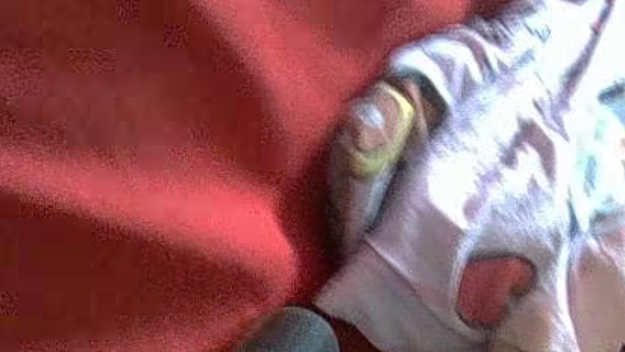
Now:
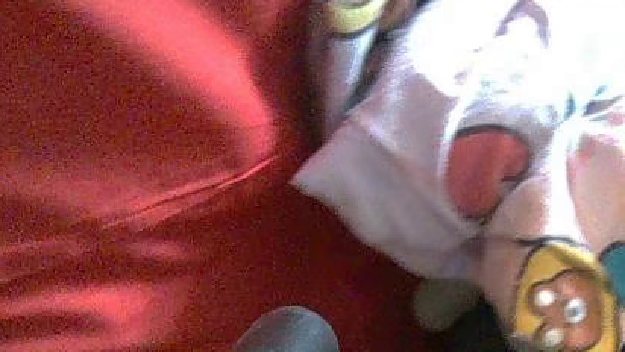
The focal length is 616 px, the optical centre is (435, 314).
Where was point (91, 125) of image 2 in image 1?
[142, 300]
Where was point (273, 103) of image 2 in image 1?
[298, 238]
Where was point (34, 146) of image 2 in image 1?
[93, 328]
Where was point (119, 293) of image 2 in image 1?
out of view
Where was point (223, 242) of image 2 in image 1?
out of view
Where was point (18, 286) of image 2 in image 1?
out of view
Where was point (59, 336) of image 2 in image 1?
out of view
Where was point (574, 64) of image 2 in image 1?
[575, 186]
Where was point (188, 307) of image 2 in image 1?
out of view
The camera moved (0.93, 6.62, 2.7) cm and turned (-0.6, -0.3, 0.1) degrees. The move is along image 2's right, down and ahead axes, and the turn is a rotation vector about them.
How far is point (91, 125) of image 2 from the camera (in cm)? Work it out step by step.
Same point in image 1: (142, 300)
Lens distortion: small
With the camera's turn undone = (142, 300) rotated by (0.6, 0.3, -0.1) degrees = (146, 294)
Disparity in y = 294 - 125 = 169 px
Pixels from centre = 294 - 314 = -20 px
Depth = (focal length * move down - pixels from centre * move ahead) / disparity = (616 * 6.62 - (-20) * 2.7) / 169 = (4077.92 - (-54)) / 169 = 4131.92 / 169 = 24.4 cm
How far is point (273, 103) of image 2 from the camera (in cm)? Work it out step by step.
Same point in image 1: (298, 238)
Lens distortion: small
With the camera's turn undone = (298, 238) rotated by (0.6, 0.3, -0.1) degrees = (301, 232)
Disparity in y = 232 - 103 = 129 px
Pixels from centre = 232 - 314 = -82 px
Depth = (focal length * move down - pixels from centre * move ahead) / disparity = (616 * 6.62 - (-82) * 2.7) / 129 = (4077.92 - (-221.4)) / 129 = 4299.32 / 129 = 33.3 cm
